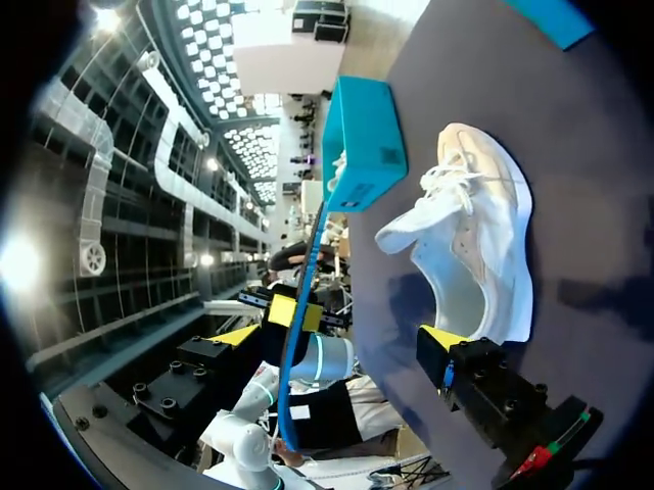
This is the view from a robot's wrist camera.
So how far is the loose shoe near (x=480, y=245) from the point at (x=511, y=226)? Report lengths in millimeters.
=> 50
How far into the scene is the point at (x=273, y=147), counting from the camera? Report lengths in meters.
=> 6.919
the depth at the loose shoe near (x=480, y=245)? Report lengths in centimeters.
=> 16.1
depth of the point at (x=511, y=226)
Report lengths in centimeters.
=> 16.3
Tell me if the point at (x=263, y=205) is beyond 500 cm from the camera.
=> yes
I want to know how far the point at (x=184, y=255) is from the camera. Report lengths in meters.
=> 5.284
